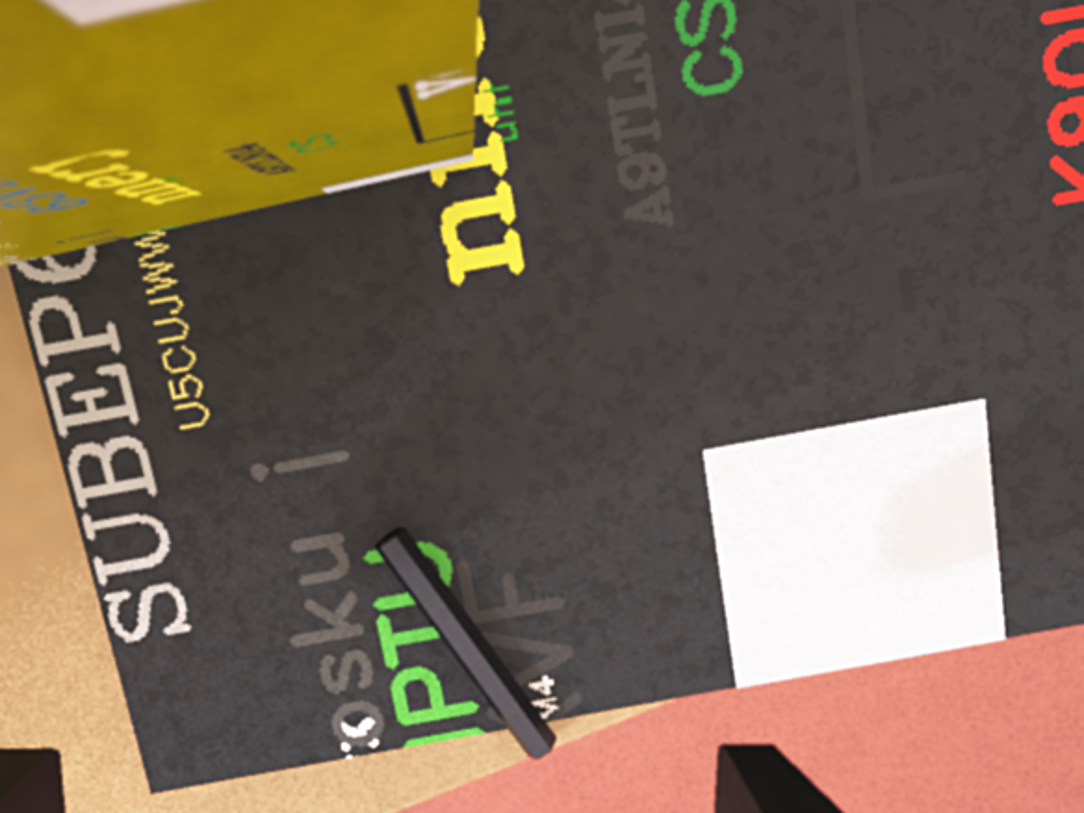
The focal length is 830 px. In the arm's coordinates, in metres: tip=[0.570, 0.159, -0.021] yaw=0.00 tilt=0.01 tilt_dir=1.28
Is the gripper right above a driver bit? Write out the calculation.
Driver bit: pixel (466, 643)
Where the gripper would land: (413, 652)
Error right in the image ~ 0.009 m
Error up in the image ~ 0.004 m
Image right, in the arm's axes = (cos(yaw), sin(yaw)) = (cos(0.00), sin(0.00)) = (1.000, 0.000)
Image up, in the arm's axes = (-sin(yaw), cos(yaw)) = (0.000, 1.000)
Move = error right * image right + error up * image up = 0.009 * (1.000, 0.000) + 0.004 * (0.000, 1.000) = (0.009, 0.004) m
Goal = tip + move = (0.570, 0.159) + (0.009, 0.004) = (0.579, 0.163) m
Distance to move = sqrt(0.009**2 + 0.004**2) = 0.010 m
Lined up (within 0.02 m)? 0.010 < 0.02, so yes
